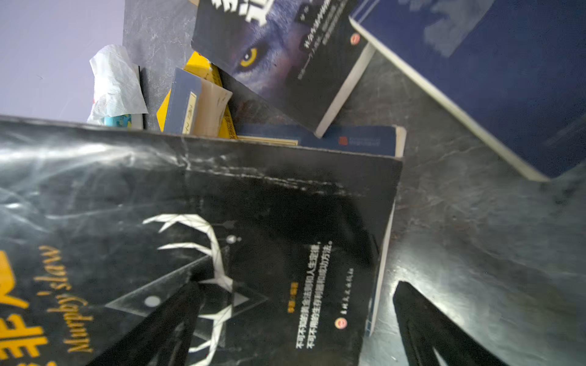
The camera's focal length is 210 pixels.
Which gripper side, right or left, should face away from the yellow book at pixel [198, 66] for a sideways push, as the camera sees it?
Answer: right
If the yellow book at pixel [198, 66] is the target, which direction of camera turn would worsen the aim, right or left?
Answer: right
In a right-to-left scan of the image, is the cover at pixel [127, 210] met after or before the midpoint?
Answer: after
